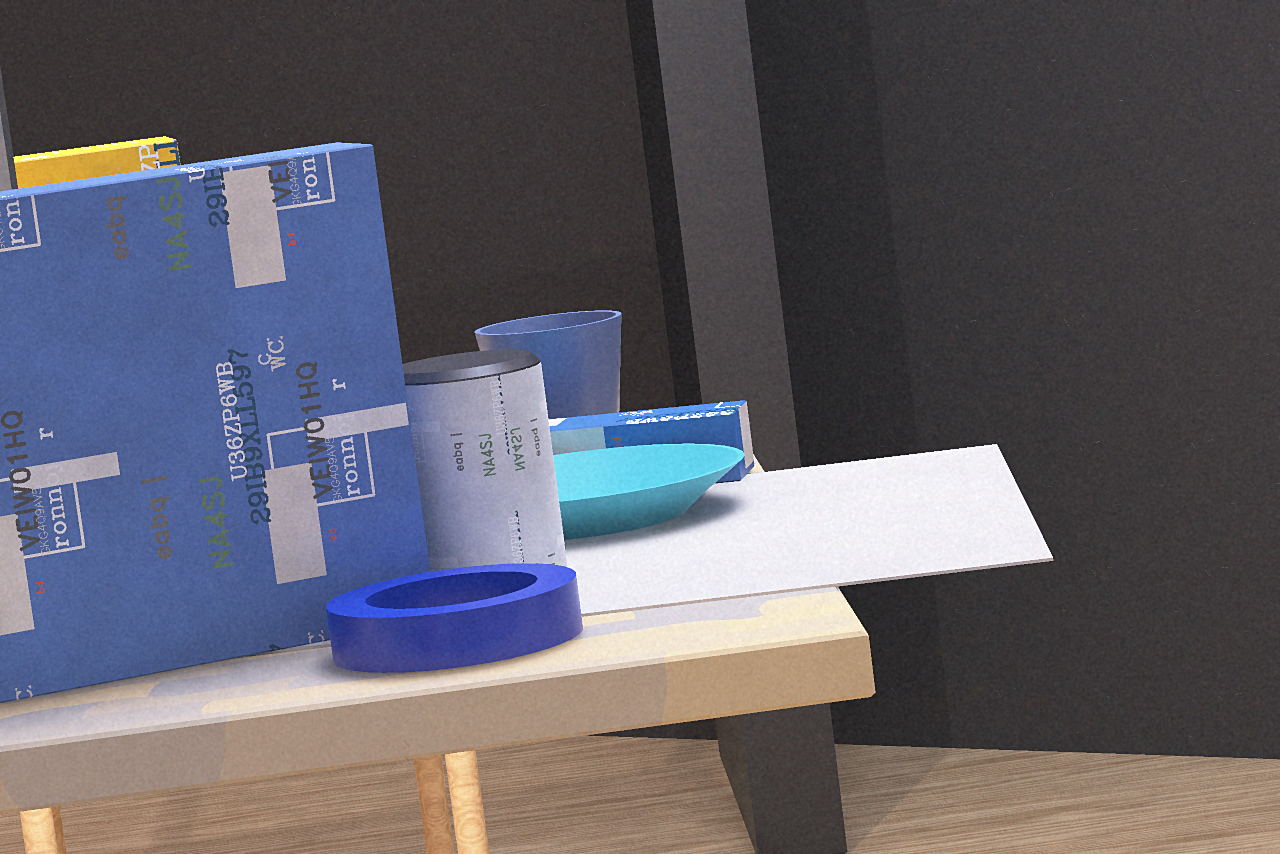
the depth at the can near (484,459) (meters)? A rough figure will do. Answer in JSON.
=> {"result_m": 1.8}
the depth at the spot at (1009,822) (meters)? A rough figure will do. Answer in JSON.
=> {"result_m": 4.5}
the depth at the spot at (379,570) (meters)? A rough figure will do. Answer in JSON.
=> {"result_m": 1.7}
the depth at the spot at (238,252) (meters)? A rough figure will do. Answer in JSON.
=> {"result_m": 1.7}
